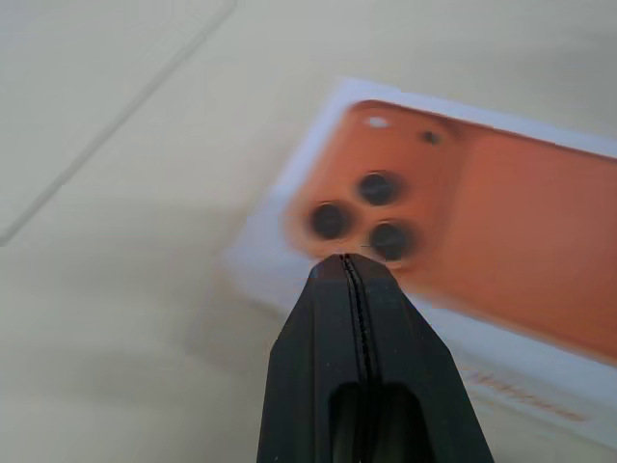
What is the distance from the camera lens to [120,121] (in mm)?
202

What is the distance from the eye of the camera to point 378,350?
0.198 feet

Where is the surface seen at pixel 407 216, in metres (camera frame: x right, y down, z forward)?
(0.031, -0.005, 0.119)

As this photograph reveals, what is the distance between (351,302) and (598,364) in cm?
8.3

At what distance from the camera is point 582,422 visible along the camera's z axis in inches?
4.17

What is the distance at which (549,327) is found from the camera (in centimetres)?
10.3

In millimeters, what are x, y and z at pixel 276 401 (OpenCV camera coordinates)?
(-5, 26, 57)

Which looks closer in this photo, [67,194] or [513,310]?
[513,310]

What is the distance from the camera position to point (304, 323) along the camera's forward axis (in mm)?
70

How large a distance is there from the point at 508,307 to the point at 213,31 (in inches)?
9.15

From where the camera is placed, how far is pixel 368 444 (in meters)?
0.06

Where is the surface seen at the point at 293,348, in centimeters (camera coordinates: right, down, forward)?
(-0.3, 2.0, 6.5)

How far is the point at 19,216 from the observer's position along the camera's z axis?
0.17 m

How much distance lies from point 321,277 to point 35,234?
15.1 cm

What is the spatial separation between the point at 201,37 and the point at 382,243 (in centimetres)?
19.9

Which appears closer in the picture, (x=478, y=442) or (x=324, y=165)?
(x=478, y=442)

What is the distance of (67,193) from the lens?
0.18 m

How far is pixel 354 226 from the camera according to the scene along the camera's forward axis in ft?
0.40

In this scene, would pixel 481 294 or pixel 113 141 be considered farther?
pixel 113 141

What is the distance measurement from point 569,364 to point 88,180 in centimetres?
20.3

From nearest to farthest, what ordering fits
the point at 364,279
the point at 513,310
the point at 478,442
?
1. the point at 478,442
2. the point at 364,279
3. the point at 513,310

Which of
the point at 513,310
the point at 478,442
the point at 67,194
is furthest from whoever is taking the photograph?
the point at 67,194

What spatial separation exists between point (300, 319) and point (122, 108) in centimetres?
19.0
